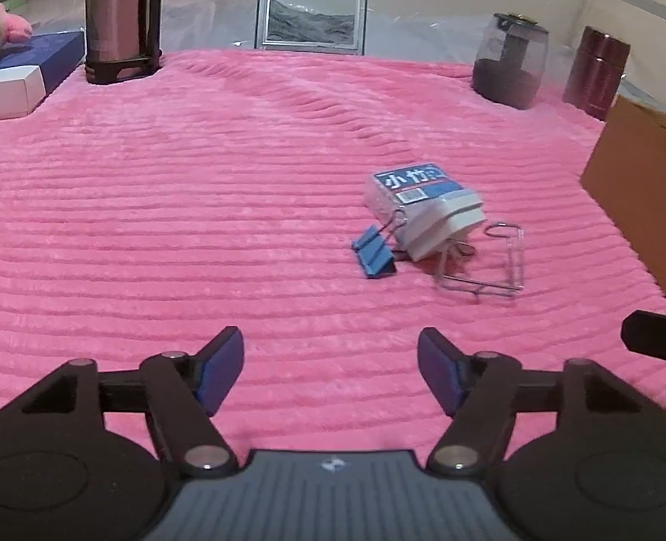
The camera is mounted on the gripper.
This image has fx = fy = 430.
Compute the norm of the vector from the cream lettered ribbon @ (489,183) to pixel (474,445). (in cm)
Not visible.

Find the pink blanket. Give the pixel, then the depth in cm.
(171,223), 33.5 centimetres

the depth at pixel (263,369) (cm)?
25.0

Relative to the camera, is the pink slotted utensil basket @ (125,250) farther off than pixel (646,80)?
Can't see any pink slotted utensil basket.

